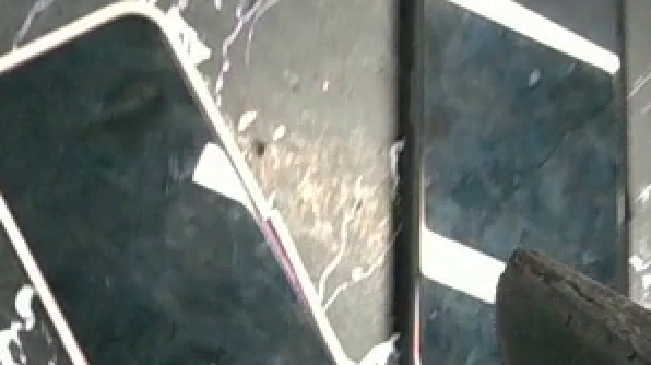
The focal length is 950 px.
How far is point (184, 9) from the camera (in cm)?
31.5
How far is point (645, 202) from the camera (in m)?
0.324
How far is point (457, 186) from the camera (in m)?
0.307
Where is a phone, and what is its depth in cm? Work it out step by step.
Position in the image: (149, 234)
Edges: (48, 310), (262, 197)
Apparent size = √((262 − 48)² + (310 − 197)²) = 242 px
True size ≈ 7.7 cm
Distance from the camera = focal length × true size / apparent size = 950 × 7.7 / 242 = 30.2 cm
